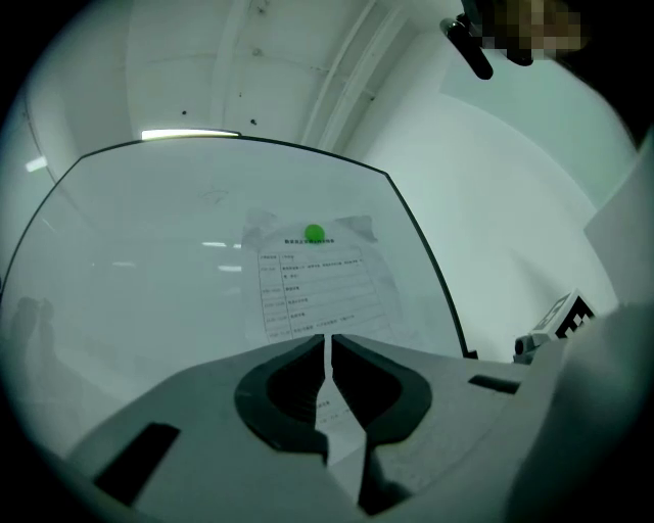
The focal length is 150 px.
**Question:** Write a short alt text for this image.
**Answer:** Wrist-camera view of a gripper facing a glossy white board with a printed sheet on it.

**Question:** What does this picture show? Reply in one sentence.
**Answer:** A fisheye view past a gripper's dark-tipped jaws shows a glossy whiteboard-like panel with a printed paper held on it by a round green dot, in a pale room.

**Question:** Tell me which of pixel 360,321 and pixel 270,171 is more distant from the lens. Answer in a sentence.
**Answer:** Between pixel 360,321 and pixel 270,171, the more distant from the lens is pixel 270,171.

**Question:** How far from the camera would you say the point at pixel 322,288 is? [cm] Answer in a sentence.
**Answer:** From where the picture was taken, the point at pixel 322,288 is about 19.4 cm away.

**Question:** I want to know how far pixel 355,142 is from the point at pixel 322,288. [cm] Answer in a sentence.
**Answer:** The 3D distance between pixel 355,142 and the point at pixel 322,288 comes to 214.3 cm.

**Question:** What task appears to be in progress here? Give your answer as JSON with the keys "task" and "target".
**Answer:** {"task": "possibly placing or removing a paper on a board", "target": "printed paper with a green dot"}

**Question:** In this photo, does pixel 355,142 lie less than 300 cm from the point the shot was taken from?
**Answer:** yes

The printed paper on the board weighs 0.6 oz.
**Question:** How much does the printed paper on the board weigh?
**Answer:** The printed paper weighs 0.6 oz.

